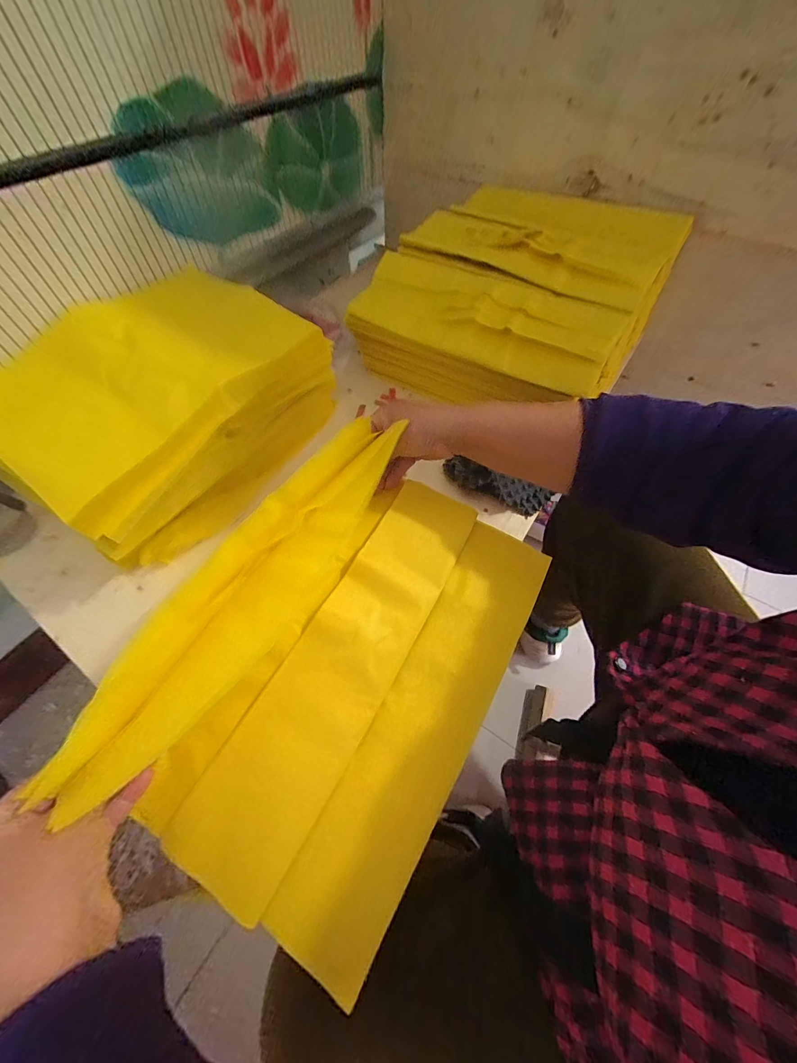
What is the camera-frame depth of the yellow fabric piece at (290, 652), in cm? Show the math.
Opposite edges: (410, 424), (154, 835)
Physical size across the line of sight ≈ 39.9 cm
Size in pixels = √((410 − 154)² + (835 − 424)²) = 484 px
Focal length ≈ 350 px
Depth = focal length × physical size / size in pixels = 350 × 39.9 / 484 = 28.9 cm
